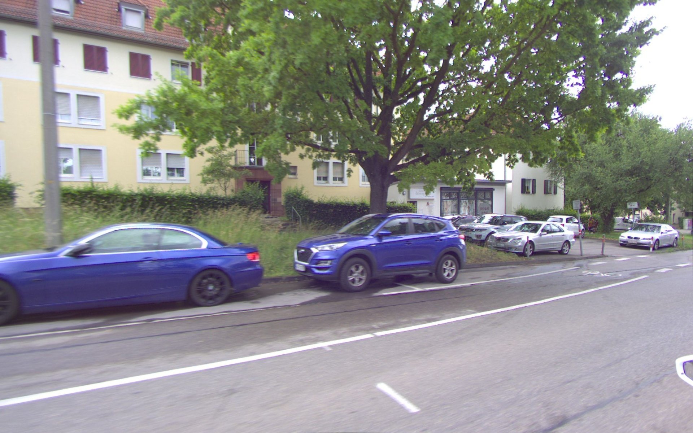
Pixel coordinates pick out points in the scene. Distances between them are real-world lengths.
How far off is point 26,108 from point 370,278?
20.6 m

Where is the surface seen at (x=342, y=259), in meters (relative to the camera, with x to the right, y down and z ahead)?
(-0.14, 0.81, 7.32)

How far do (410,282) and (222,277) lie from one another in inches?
169

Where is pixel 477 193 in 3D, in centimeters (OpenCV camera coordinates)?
(1148, -221, 3181)

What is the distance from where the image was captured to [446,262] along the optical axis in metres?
8.77

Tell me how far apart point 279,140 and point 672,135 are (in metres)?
26.2

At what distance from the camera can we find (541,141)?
14.6 m

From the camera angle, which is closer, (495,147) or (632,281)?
(632,281)

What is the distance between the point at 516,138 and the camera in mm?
14076

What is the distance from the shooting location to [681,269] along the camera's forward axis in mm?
11946

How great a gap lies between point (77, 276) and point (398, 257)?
5.80 m

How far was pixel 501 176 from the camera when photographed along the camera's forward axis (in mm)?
32709

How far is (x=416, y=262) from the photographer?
8246mm

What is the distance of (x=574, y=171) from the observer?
2792 centimetres

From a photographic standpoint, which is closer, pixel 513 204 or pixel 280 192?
pixel 280 192

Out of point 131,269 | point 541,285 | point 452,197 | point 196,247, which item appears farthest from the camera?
point 452,197

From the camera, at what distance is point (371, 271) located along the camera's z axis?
304 inches

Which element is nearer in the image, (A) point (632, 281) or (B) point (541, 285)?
(B) point (541, 285)

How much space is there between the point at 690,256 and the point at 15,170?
32710 millimetres

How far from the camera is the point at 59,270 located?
494 centimetres

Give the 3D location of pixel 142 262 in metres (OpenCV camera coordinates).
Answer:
(-3.18, 0.64, 5.45)

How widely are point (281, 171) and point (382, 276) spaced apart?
4.53 m

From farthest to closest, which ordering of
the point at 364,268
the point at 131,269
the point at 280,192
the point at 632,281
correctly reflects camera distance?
the point at 280,192 > the point at 632,281 > the point at 364,268 > the point at 131,269
